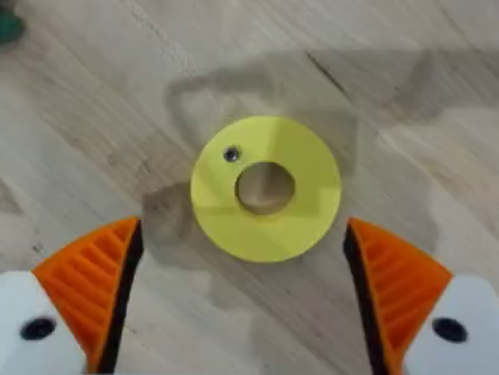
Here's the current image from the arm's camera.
(1) the yellow disc how wide
I need it in centimeters. Return JSON.
Solution: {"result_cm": 8.9}
(2) Find the depth of the yellow disc. I need it in centimeters. Return JSON.
Solution: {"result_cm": 26.7}
